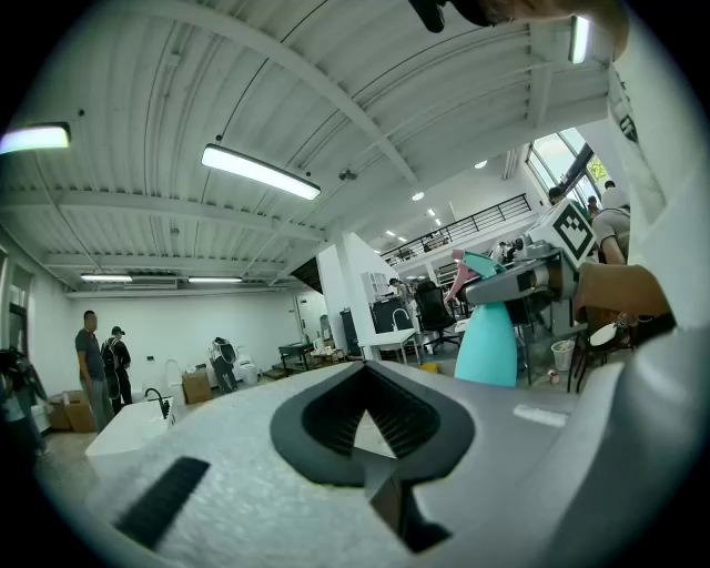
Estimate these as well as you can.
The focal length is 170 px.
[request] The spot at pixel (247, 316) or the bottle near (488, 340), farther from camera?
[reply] spot at pixel (247, 316)
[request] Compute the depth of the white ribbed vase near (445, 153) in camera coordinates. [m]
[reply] White ribbed vase not visible.
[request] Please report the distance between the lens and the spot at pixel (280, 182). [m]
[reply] 1.43
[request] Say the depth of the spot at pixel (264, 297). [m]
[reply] 5.12
